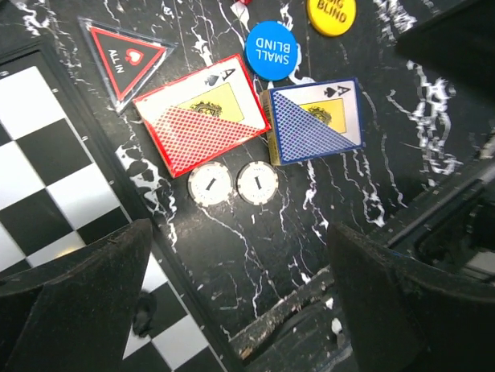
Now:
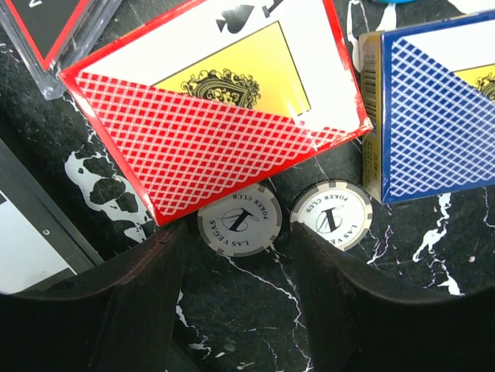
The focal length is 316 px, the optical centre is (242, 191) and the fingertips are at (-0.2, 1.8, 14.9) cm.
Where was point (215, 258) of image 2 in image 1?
[196, 210]
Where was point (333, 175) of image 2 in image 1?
[256, 158]
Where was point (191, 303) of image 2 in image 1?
[182, 244]
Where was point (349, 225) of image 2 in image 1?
[267, 186]
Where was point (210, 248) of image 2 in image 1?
[194, 202]
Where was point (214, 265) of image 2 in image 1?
[196, 215]
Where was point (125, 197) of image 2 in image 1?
[147, 172]
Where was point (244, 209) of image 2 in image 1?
[213, 177]
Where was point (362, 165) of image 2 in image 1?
[269, 153]
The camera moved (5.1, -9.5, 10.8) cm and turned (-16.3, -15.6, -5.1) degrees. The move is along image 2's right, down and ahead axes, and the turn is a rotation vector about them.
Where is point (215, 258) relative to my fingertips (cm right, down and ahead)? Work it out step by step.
Same point in image 1: (196, 210)
Lens distortion: small
Corrected for the turn = (196, 210) rotated by (16.3, 15.6, 5.1) degrees = (286, 118)
Parallax in y = 118 - 258 = -140 px
Pixels from centre = 118 - 191 = -73 px
Depth = (focal length * move down - pixels from centre * move ahead) / parallax = (316 * (-9.5) - (-73) * 10.8) / (-140) = (-3002 - (-788.4)) / (-140) = -2213.6 / (-140) = 15.8 cm
Right of the camera = (x - centre x) * depth / focal length = (215 - 242) * 15.8 / 316 = -1.4 cm
Down from the camera = (y - centre y) * depth / focal length = (258 - 191) * 15.8 / 316 = 3.4 cm
From the fingertips = (right, down, depth) - fingertips = (-1.4, 3.4, 15.8) - (-0.2, 1.8, 14.9) = (-1.2, 1.6, 0.9) cm
Would closing now pinch that exact spot? maybe
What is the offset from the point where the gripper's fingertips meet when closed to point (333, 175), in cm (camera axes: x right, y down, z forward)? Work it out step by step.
Same point in image 1: (256, 158)
Lens distortion: small
Corrected for the turn = (256, 158) rotated by (16.3, 15.6, 5.1) degrees = (358, 62)
Parallax in y = 62 - 175 = -113 px
Pixels from centre = 62 - 191 = -129 px
Depth = (focal length * move down - pixels from centre * move ahead) / parallax = (316 * (-9.5) - (-129) * 10.8) / (-113) = (-3002 - (-1393.2)) / (-113) = -1608.8 / (-113) = 14.2 cm
Right of the camera = (x - centre x) * depth / focal length = (333 - 242) * 14.2 / 316 = 4.1 cm
Down from the camera = (y - centre y) * depth / focal length = (175 - 191) * 14.2 / 316 = -0.7 cm
From the fingertips = (right, down, depth) - fingertips = (4.1, -0.7, 14.2) - (-0.2, 1.8, 14.9) = (4.3, -2.5, -0.7) cm
Would closing now pinch that exact spot? no
